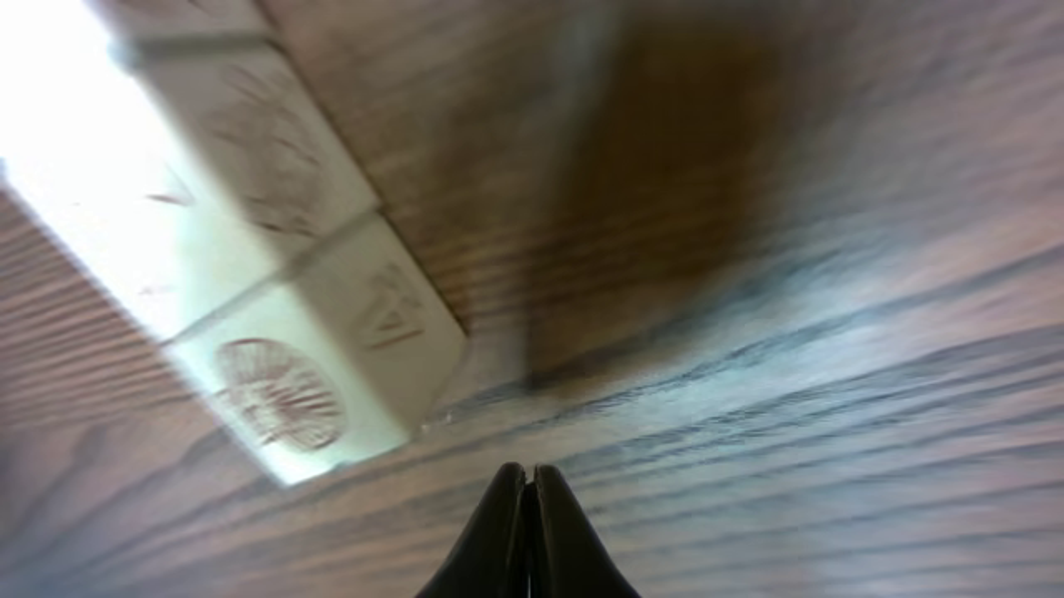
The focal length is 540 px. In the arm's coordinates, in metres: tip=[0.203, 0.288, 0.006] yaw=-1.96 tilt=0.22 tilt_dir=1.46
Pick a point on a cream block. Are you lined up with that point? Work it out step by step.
Cream block: at (320, 366)
Going straight down, the gripper lands at: (545, 423)
Error right in the image ≈ -0.027 m
Error up in the image ≈ 0.031 m
Image right, in the arm's axes = (cos(yaw), sin(yaw)) = (cos(-1.96), sin(-1.96)) = (-0.379, -0.925)
Image up, in the arm's axes = (-sin(yaw), cos(yaw)) = (0.925, -0.379)
Move = error right × image right + error up × image up = -0.027 × (-0.379, -0.925) + 0.031 × (0.925, -0.379) = (0.039, 0.013) m
Target = tip + move = (0.203, 0.288) + (0.039, 0.013) = (0.242, 0.301) m
Length of the move = √(0.039² + 0.013²) = 0.041 m
Lined up (within 0.02 m)? 0.041 ≥ 0.02, so no
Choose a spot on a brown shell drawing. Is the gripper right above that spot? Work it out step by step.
Brown shell drawing: at (278, 392)
Going straight down, the gripper lands at: (545, 423)
Error right in the image ≈ -0.034 m
Error up in the image ≈ 0.026 m
Image right, in the arm's axes = (cos(yaw), sin(yaw)) = (cos(-1.96), sin(-1.96)) = (-0.379, -0.925)
Image up, in the arm's axes = (-sin(yaw), cos(yaw)) = (0.925, -0.379)
Move = error right × image right + error up × image up = -0.034 × (-0.379, -0.925) + 0.026 × (0.925, -0.379) = (0.037, 0.022) m
Target = tip + move = (0.203, 0.288) + (0.037, 0.022) = (0.240, 0.310) m
Length of the move = √(0.037² + 0.022²) = 0.043 m
Lined up (within 0.02 m)? 0.043 ≥ 0.02, so no
